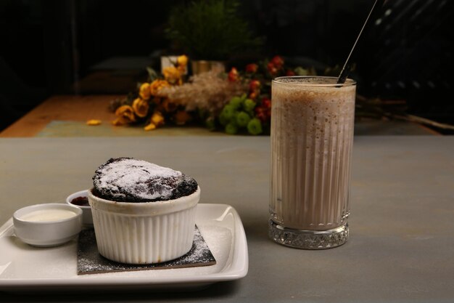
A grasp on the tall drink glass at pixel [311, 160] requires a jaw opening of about 7.2 cm.
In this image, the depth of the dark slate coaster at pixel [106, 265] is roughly 79.9 cm.
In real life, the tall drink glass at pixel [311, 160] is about 15.4 cm long.
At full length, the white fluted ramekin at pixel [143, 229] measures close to 8.3 cm.
